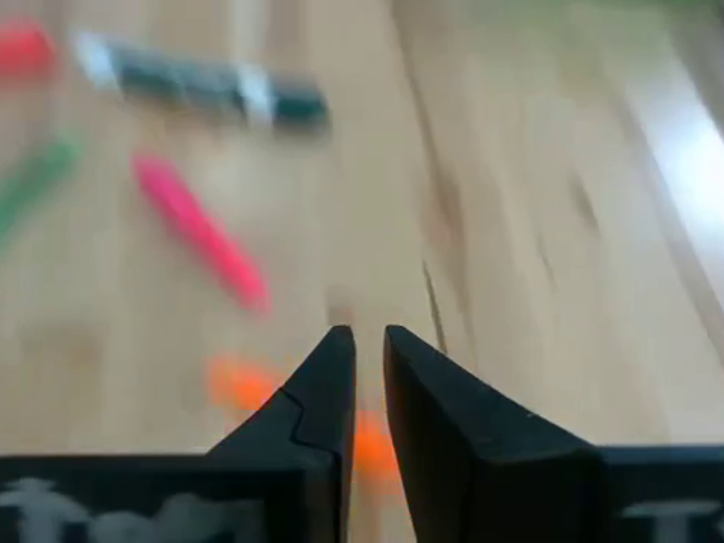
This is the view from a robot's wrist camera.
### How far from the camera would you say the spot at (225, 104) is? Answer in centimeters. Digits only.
23.2

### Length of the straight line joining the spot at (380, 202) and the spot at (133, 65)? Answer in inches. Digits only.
5.3

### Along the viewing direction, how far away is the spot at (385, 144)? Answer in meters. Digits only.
0.244

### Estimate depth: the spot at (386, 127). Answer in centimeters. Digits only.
24.9

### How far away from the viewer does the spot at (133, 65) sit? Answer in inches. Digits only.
8.9

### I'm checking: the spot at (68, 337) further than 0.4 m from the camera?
no

